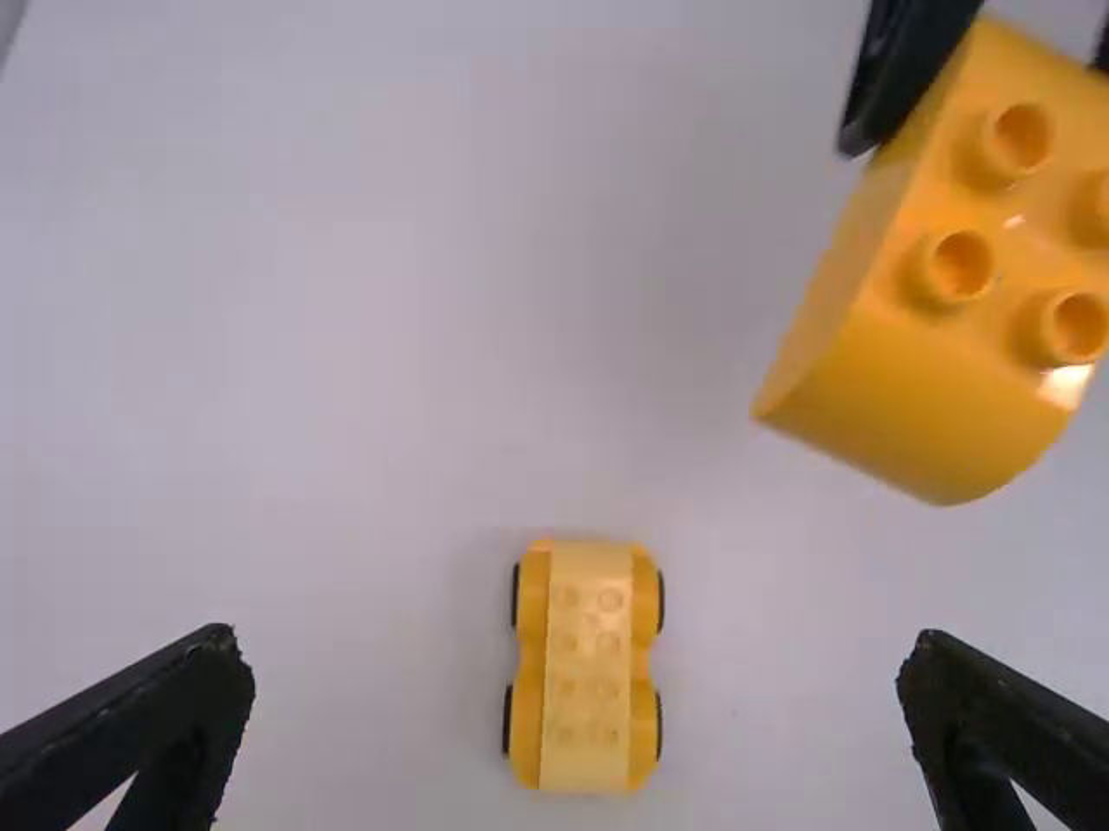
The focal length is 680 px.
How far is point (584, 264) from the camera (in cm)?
33.1
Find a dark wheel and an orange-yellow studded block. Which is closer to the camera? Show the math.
Dark wheel: pixel (506, 719), depth ~ 26.2 cm
Orange-yellow studded block: pixel (945, 345), depth ~ 7.9 cm
Comparison: 7.9 < 26.2
Answer: orange-yellow studded block
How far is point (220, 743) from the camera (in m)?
0.09
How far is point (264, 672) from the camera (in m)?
0.28
